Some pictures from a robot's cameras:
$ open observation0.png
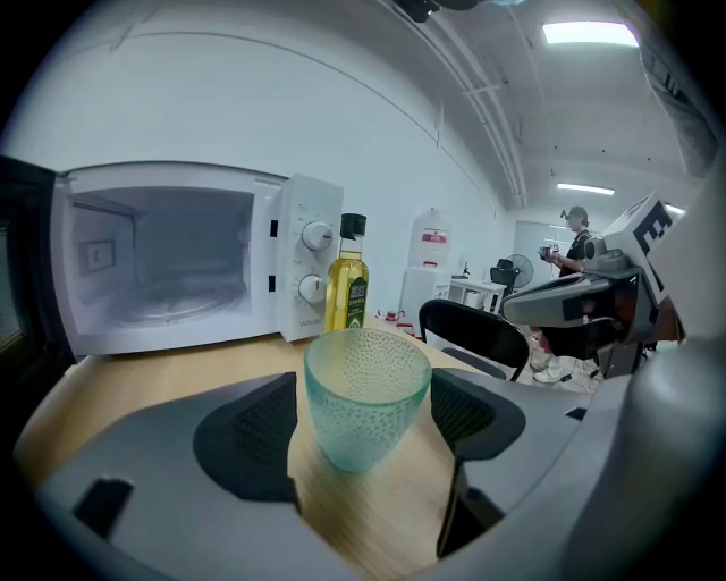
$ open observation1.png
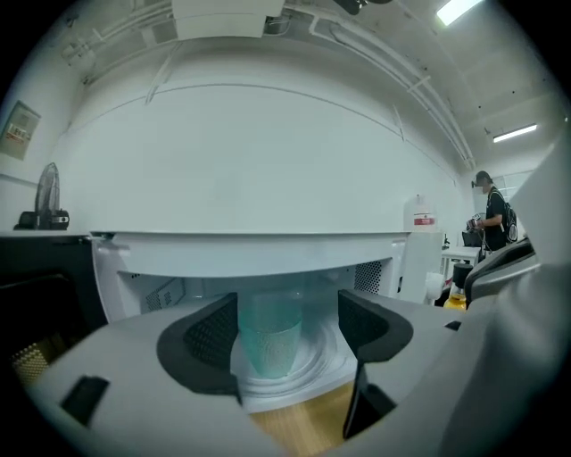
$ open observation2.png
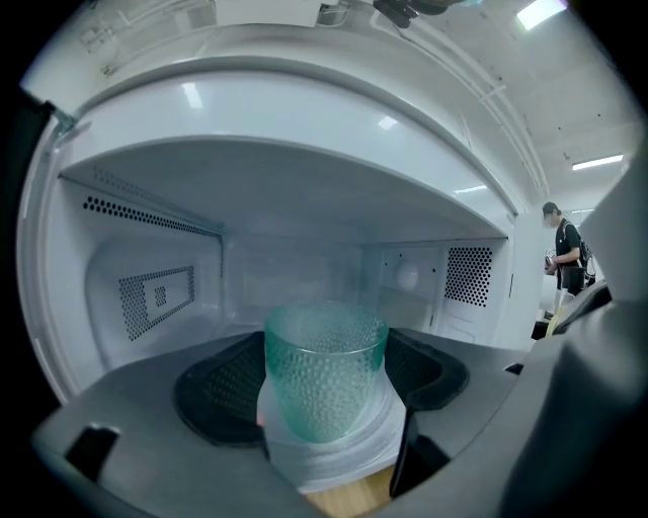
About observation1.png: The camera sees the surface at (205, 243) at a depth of 8cm.
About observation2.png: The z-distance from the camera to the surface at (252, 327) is 25cm.
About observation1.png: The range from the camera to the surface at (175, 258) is 7cm.
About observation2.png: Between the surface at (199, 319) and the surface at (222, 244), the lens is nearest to the surface at (199, 319).
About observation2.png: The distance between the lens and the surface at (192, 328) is 16cm.
